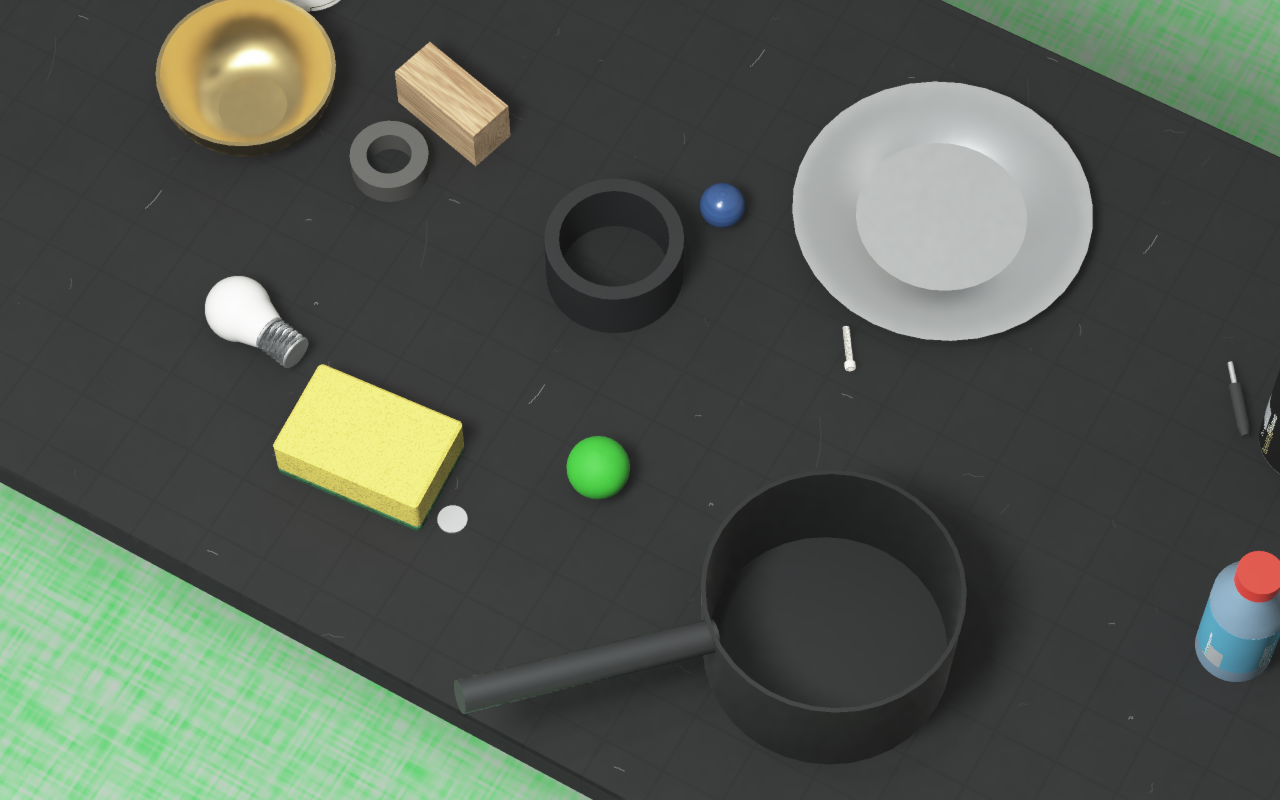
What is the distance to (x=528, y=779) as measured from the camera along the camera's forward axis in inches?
116.04

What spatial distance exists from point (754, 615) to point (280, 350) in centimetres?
37.3

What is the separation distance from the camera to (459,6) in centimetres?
256.5

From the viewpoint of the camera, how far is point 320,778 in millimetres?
2948

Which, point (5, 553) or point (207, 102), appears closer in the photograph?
point (207, 102)

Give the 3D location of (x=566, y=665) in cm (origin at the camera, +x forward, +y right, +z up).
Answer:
(220.2, -4.6, -16.6)

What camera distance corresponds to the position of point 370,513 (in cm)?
237.6

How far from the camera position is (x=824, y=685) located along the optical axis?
2.313 metres

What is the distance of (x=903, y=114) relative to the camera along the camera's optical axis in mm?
2508

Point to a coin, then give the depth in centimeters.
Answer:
[452,519], 237.2 centimeters

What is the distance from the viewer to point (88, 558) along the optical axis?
9.983 feet

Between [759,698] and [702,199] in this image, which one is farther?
[702,199]

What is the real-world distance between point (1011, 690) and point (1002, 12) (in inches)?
44.66

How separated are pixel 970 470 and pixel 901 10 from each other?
14.79 inches

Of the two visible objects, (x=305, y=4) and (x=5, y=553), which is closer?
(x=305, y=4)

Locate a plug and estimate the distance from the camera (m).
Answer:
[1238,403], 2.403 m

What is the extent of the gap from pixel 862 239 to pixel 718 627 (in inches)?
12.39

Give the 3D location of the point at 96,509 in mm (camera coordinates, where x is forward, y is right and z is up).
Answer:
(2378, -368, -74)

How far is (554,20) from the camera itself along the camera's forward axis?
255.9cm
